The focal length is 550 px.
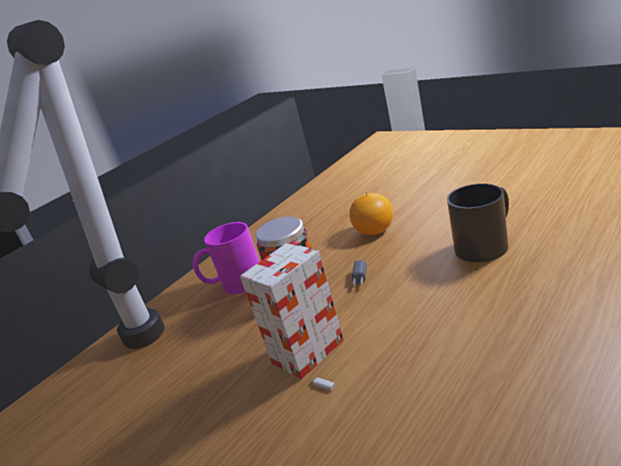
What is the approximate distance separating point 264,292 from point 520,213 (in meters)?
0.546

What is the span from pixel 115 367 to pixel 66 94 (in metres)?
0.434

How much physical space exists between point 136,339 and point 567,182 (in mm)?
850

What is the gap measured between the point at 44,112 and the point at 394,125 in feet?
6.190

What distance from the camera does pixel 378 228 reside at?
104.2cm

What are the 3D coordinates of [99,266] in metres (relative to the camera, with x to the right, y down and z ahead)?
(-0.337, 0.054, 0.876)

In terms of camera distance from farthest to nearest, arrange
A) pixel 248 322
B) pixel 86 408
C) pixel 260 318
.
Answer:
pixel 248 322 → pixel 86 408 → pixel 260 318

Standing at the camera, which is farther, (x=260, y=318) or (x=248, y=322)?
(x=248, y=322)

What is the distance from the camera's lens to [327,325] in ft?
2.561

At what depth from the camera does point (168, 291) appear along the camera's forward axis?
1081 mm

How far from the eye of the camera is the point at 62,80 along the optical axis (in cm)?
78.0

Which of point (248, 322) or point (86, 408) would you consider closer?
point (86, 408)

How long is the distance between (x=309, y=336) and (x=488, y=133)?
870mm

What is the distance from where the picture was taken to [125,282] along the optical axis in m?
0.884

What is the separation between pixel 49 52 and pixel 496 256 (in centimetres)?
73.4

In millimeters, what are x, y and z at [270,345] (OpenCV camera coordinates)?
(-57, 159, 777)

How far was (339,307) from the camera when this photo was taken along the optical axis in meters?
0.890

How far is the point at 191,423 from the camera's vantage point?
0.740 m

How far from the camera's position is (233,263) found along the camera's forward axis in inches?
38.51

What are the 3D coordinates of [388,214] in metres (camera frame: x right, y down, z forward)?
(0.146, -0.035, 1.039)

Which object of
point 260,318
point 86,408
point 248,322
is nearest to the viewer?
point 260,318

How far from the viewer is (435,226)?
104.6cm
